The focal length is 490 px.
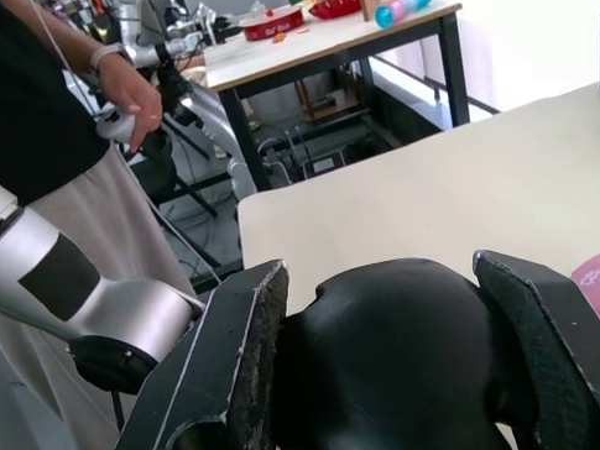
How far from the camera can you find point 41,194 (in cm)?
77.4

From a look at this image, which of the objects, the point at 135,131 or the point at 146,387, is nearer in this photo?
the point at 146,387

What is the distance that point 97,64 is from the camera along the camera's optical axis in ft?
2.75

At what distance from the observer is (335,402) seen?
7.1 centimetres

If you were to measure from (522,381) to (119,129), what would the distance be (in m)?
0.87

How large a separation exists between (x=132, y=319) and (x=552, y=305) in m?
0.33

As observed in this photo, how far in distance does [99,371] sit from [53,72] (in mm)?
629

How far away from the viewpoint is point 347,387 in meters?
0.07

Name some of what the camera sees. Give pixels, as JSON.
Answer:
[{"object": "person", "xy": [12, 108]}]

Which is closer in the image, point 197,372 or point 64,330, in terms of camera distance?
point 197,372

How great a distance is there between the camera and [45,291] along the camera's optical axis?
1.112 feet

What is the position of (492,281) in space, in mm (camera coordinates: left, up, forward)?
(-35, -10, 85)

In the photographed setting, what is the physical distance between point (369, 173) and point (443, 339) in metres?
0.78

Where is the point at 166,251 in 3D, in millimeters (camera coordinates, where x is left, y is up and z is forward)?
(263, -53, 972)

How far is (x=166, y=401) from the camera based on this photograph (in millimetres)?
61

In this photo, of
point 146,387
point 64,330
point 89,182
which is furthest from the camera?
point 89,182

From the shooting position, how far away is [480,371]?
2.72 inches

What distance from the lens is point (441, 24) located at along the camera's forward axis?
158.3cm
